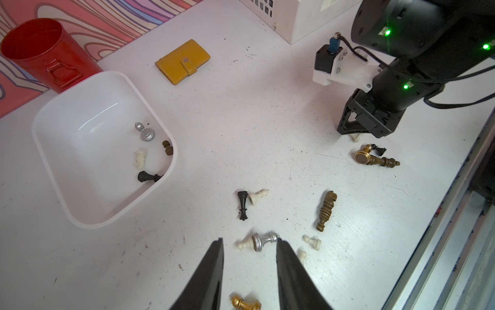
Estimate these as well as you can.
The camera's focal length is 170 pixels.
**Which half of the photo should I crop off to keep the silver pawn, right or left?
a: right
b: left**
a

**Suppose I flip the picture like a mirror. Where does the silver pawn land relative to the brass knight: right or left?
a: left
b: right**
b

